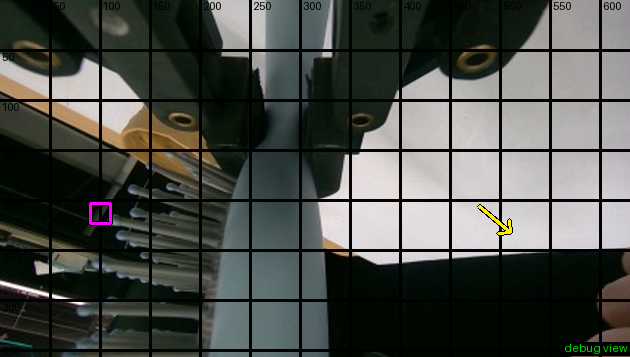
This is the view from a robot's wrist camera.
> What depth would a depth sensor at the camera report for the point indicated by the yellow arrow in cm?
37.3 centimeters
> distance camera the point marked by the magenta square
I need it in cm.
140.0 centimeters
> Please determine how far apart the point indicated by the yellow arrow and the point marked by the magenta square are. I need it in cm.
155.7 centimeters
